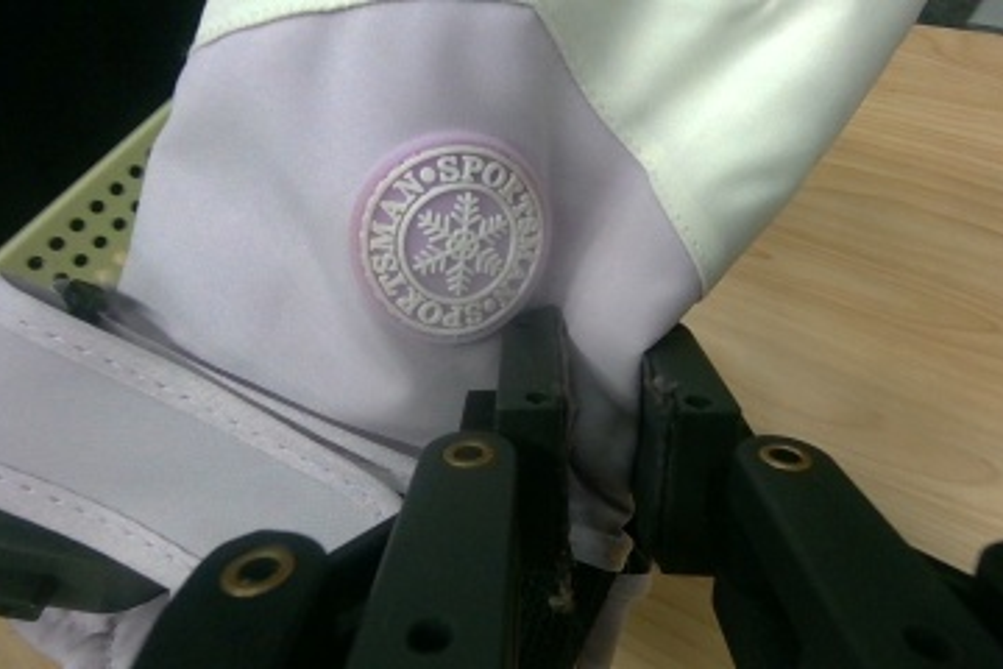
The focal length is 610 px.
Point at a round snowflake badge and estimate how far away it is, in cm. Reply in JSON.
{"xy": [455, 235], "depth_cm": 8.9}
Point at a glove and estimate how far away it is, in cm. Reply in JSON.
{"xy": [402, 277], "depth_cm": 9.0}
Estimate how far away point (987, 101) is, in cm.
31.9
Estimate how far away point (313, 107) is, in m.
0.085
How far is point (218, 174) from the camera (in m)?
0.090
